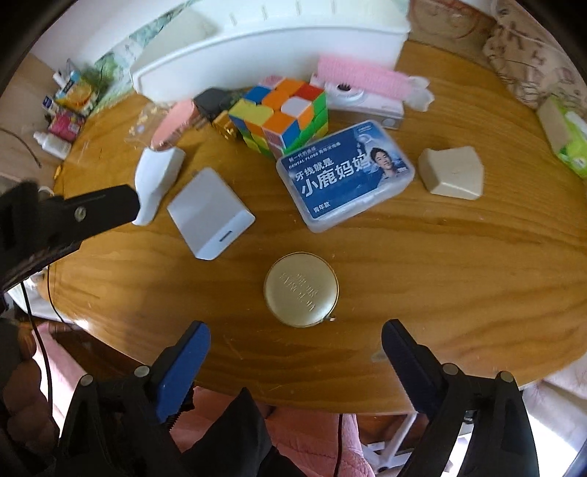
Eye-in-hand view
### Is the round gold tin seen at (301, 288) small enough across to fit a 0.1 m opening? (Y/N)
Y.

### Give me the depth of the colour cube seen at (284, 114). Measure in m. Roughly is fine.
Around 0.13 m.

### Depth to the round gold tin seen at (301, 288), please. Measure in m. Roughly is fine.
Around 0.16 m.

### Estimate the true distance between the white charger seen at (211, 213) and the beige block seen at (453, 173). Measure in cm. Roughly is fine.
Around 20 cm.

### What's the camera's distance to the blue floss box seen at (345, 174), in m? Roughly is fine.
Around 0.15 m.

